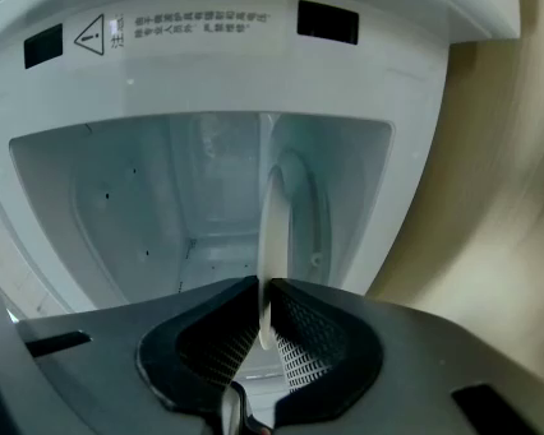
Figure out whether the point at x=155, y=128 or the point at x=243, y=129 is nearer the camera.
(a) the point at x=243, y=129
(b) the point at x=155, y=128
(b) the point at x=155, y=128

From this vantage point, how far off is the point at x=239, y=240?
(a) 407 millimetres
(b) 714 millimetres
(a) 407 millimetres

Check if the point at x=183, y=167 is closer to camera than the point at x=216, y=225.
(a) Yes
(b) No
(a) Yes

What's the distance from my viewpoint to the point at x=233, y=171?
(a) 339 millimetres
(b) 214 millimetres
(a) 339 millimetres

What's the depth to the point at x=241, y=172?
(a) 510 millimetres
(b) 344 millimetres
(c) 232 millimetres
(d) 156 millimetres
(b) 344 millimetres

